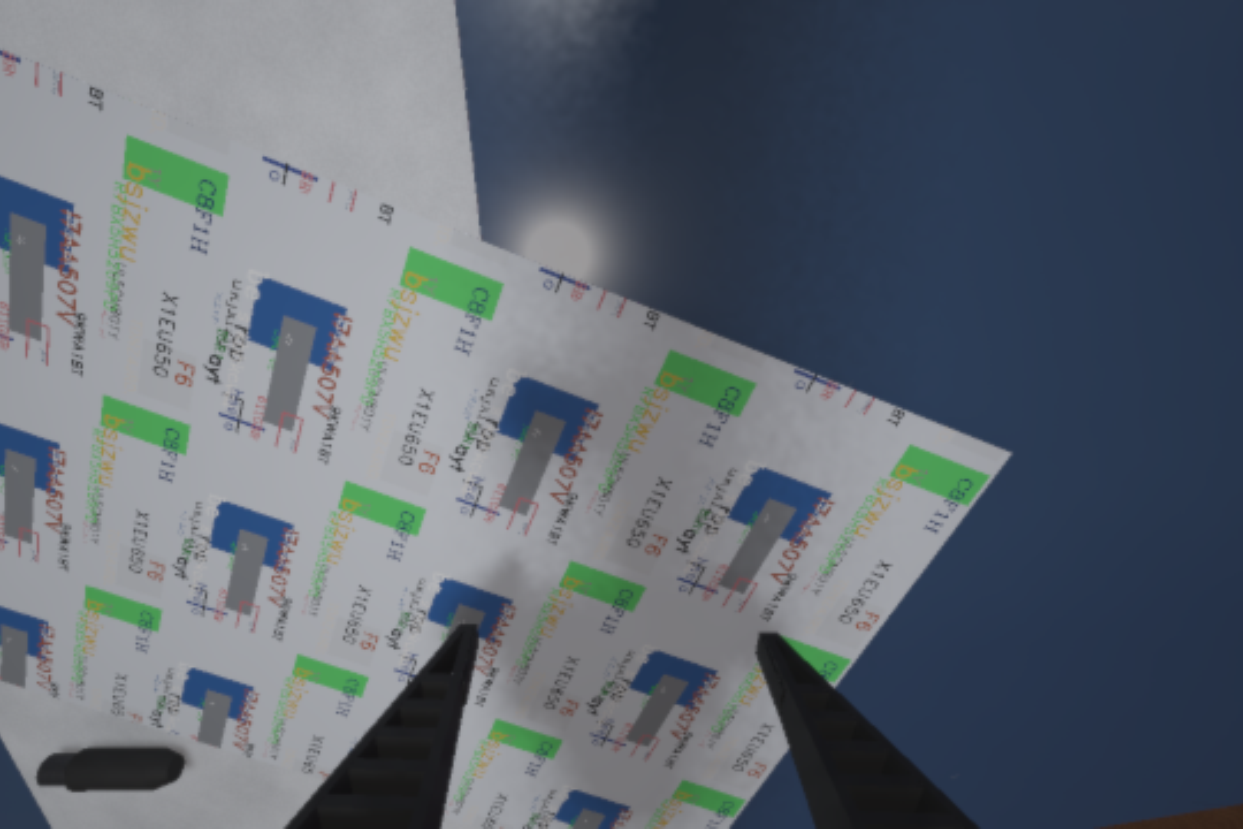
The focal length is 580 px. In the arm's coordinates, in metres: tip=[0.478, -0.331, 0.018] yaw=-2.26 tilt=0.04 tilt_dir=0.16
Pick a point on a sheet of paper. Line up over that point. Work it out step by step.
Sheet of paper: at (364, 466)
Spot straight below the gripper: (609, 494)
Error right in the image: about -0.072 m
Error up in the image: about 0.007 m
Image right, in the arm's axes = (cos(yaw), sin(yaw)) = (cos(-2.26), sin(-2.26)) = (-0.636, -0.772)
Image up, in the arm's axes = (-sin(yaw), cos(yaw)) = (0.772, -0.636)
Move = error right * image right + error up * image up = -0.072 * (-0.636, -0.772) + 0.007 * (0.772, -0.636) = (0.051, 0.051) m
New position = tip + move = (0.478, -0.331) + (0.051, 0.051) = (0.529, -0.280) m
Distance to move = sqrt(0.051^2 + 0.051^2) = 0.072 m
Lined up before the move (within 0.02 m)? 0.072 >= 0.02, so no
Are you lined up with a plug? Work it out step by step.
Plug: at (111, 770)
Spot straight below the gripper: (609, 494)
Error right in the image: about -0.174 m
Error up in the image: about -0.112 m
Image right, in the arm's axes = (cos(yaw), sin(yaw)) = (cos(-2.26), sin(-2.26)) = (-0.636, -0.772)
Image up, in the arm's axes = (-sin(yaw), cos(yaw)) = (0.772, -0.636)
Move = error right * image right + error up * image up = -0.174 * (-0.636, -0.772) + (-0.112) * (0.772, -0.636) = (0.024, 0.206) m
New position = tip + move = (0.478, -0.331) + (0.024, 0.206) = (0.502, -0.125) m
Distance to move = sqrt(0.024^2 + 0.206^2) = 0.207 m
Lined up (within 0.02 m)? 0.207 >= 0.02, so no
